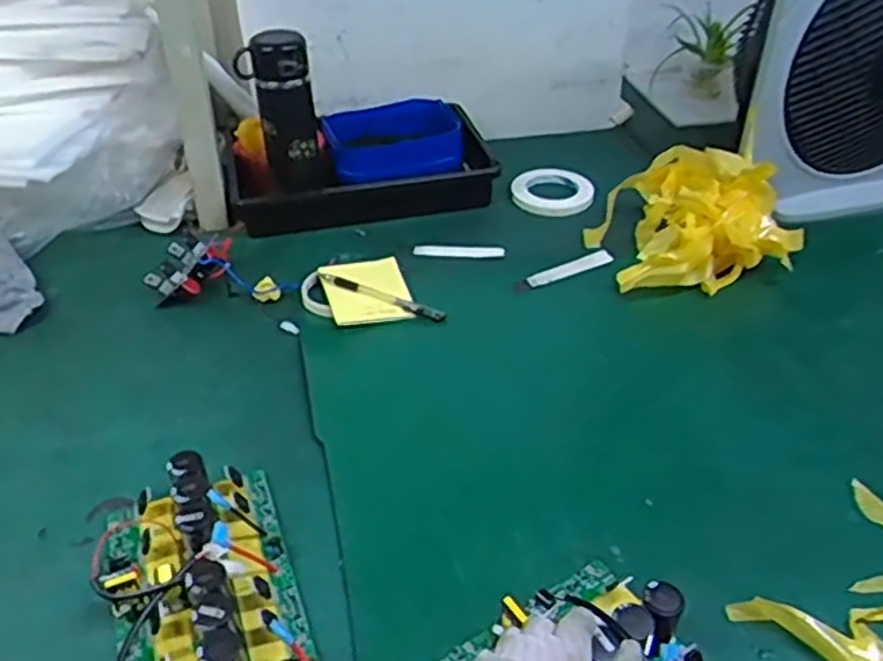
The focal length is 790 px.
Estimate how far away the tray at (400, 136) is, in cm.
114.5
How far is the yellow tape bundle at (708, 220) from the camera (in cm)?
95.6
